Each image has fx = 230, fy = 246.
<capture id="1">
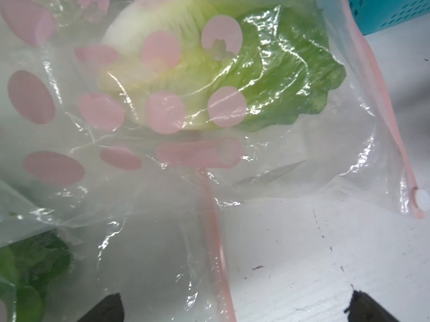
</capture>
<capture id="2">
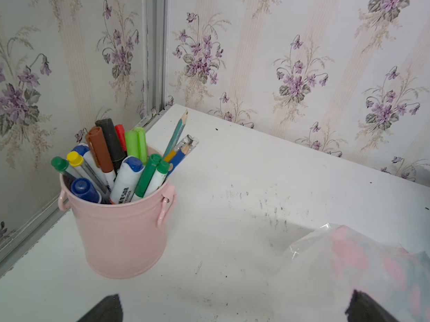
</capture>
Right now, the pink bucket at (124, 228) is 15 cm from the gripper tips.
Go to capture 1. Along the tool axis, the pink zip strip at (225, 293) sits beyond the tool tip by 7 cm.
